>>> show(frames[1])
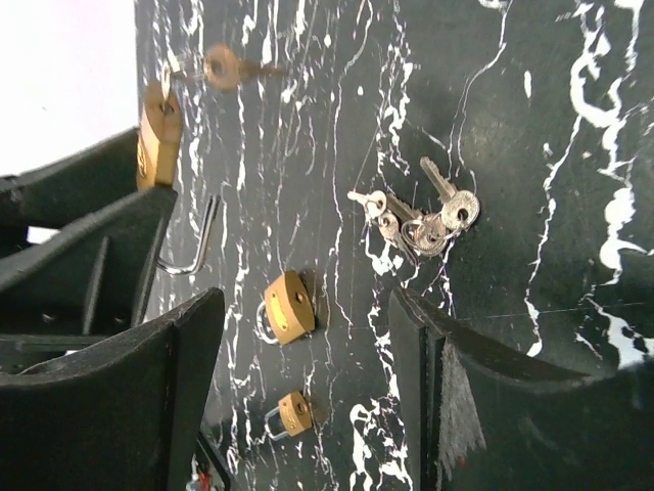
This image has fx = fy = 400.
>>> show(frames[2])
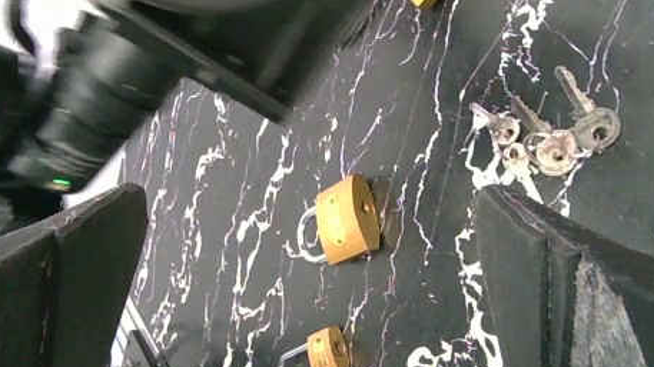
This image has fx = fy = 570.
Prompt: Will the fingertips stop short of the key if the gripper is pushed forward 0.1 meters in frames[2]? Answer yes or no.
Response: no

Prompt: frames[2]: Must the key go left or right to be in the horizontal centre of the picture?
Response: left

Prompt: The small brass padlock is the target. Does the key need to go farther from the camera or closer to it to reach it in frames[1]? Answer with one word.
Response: farther

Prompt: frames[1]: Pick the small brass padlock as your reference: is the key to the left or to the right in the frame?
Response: right

